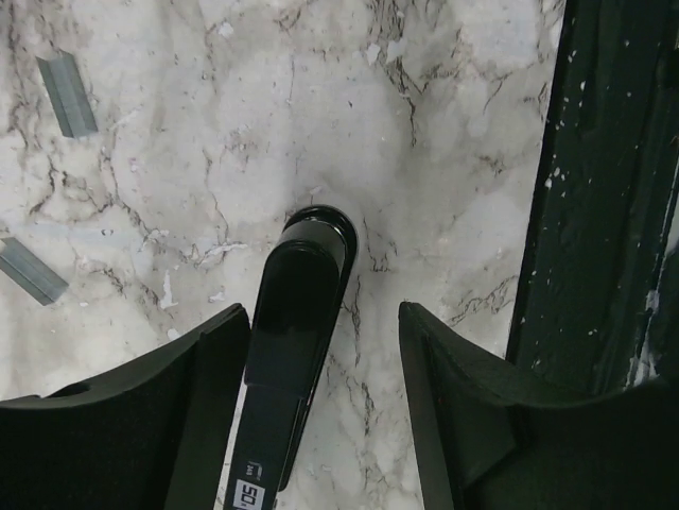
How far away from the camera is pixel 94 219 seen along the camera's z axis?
20.5cm

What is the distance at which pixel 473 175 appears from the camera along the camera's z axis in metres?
0.198

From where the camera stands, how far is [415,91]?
19.1cm

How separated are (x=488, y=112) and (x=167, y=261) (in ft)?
0.562

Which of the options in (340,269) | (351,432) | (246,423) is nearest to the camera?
(340,269)

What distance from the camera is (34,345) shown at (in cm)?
21.8

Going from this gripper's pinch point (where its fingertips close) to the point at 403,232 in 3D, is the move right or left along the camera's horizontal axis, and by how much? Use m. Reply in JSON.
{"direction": "right", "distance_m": 0.037}

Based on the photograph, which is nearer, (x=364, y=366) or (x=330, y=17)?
(x=330, y=17)

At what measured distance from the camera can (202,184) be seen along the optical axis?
0.201m

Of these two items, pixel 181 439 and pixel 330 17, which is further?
pixel 330 17

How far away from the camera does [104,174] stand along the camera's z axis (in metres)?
0.201

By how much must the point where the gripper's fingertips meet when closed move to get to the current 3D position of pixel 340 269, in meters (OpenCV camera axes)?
(0.006, -0.015, 0.002)

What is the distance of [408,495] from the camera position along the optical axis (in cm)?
22.9

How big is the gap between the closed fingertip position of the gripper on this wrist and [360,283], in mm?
61

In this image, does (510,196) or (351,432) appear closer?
(510,196)

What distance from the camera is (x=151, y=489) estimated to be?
0.075 m

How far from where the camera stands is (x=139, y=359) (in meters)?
0.094

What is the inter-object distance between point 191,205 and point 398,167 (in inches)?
4.01

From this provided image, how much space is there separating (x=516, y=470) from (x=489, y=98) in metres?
0.174

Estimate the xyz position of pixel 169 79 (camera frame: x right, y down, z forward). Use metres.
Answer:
(-0.081, -0.085, 0.193)

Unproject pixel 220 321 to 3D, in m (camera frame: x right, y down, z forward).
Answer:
(-0.036, 0.018, 0.122)

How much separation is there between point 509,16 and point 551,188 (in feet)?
0.263

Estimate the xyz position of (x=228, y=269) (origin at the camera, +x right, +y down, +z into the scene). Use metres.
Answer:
(-0.057, 0.004, 0.208)

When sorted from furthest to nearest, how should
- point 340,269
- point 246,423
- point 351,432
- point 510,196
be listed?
point 351,432, point 510,196, point 246,423, point 340,269

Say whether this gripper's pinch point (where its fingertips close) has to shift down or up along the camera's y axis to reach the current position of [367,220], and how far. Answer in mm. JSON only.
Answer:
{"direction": "up", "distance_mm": 38}

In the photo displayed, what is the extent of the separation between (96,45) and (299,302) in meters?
0.157

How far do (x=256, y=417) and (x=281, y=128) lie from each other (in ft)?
0.423
